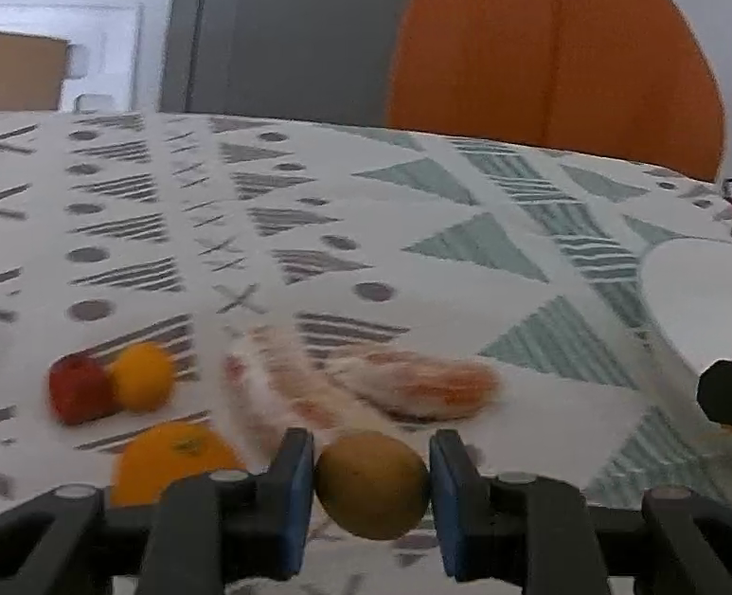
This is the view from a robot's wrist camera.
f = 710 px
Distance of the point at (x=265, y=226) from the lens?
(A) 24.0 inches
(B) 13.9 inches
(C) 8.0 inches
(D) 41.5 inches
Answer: (B) 13.9 inches
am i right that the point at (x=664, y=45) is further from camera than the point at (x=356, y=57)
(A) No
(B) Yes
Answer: (A) No
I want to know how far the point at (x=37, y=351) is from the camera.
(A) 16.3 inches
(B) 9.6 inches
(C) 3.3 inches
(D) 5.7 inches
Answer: (B) 9.6 inches
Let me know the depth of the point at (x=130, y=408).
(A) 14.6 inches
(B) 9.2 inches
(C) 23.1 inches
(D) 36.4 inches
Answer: (B) 9.2 inches
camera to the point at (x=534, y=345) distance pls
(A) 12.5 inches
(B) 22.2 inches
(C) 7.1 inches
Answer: (A) 12.5 inches
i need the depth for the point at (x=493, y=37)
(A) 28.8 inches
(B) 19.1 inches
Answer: (A) 28.8 inches
